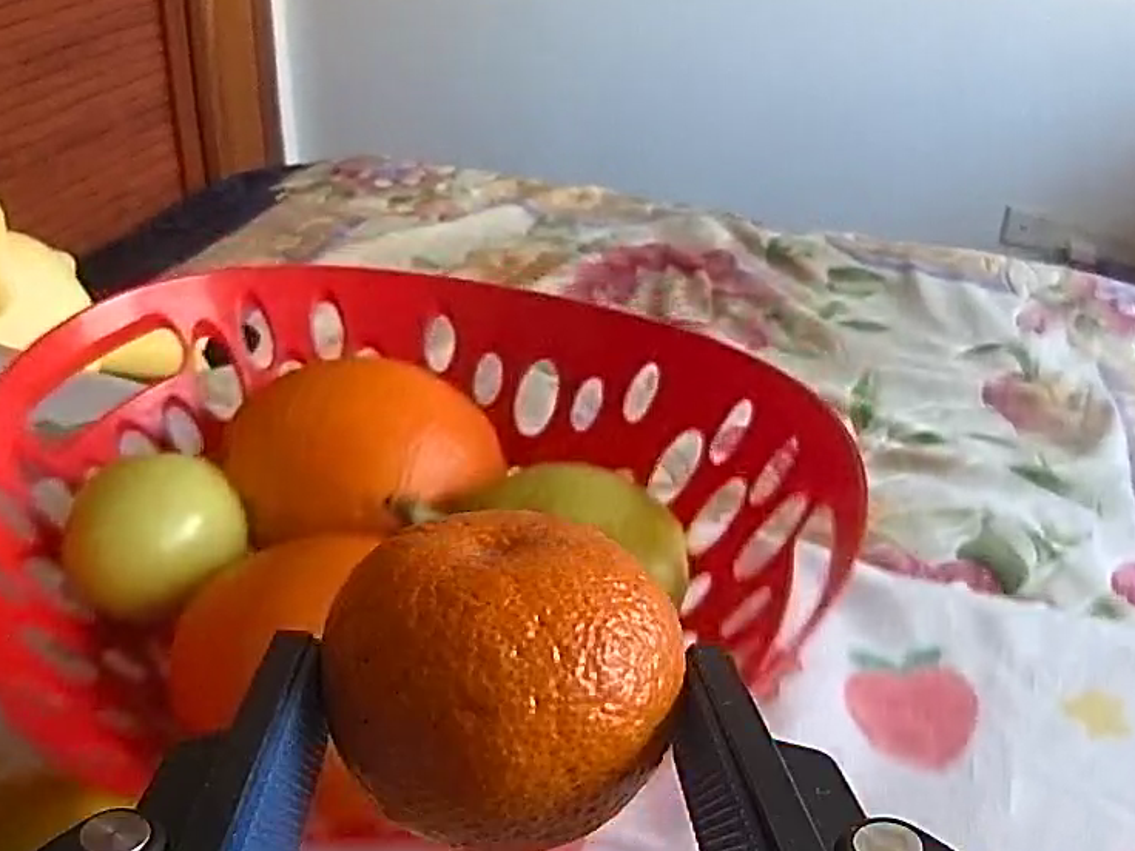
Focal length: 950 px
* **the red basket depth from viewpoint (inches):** 11.2
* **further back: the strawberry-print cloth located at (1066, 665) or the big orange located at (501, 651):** strawberry-print cloth
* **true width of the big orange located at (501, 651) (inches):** 1.6
